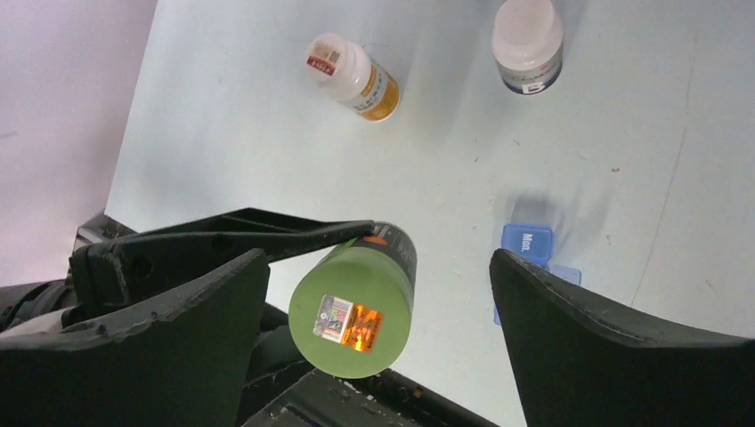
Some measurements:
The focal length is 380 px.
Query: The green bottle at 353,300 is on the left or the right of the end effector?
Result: Looks like left.
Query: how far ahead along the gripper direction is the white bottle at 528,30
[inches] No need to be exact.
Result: 7 inches along the approach axis.
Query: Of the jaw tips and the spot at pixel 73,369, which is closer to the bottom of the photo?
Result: The spot at pixel 73,369 is closer to the bottom edge than the jaw tips.
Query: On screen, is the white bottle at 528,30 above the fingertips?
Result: Yes.
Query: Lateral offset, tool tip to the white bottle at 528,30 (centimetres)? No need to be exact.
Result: Something like 10 centimetres right.
